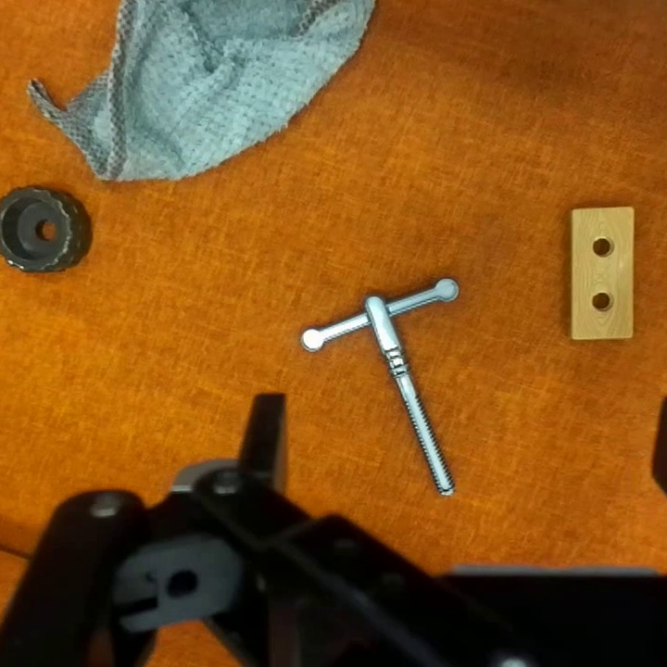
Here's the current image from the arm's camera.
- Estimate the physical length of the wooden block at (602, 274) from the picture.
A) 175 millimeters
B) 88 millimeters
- B) 88 millimeters
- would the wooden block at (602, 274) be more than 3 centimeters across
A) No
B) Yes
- B) Yes
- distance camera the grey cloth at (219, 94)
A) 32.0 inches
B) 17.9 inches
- B) 17.9 inches
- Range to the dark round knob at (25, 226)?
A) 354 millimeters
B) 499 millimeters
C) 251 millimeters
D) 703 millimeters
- B) 499 millimeters
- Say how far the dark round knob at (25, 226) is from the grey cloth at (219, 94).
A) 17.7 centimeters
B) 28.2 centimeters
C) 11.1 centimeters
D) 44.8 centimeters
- A) 17.7 centimeters
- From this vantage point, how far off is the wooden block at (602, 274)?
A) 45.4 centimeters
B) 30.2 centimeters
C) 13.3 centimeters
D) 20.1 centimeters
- A) 45.4 centimeters
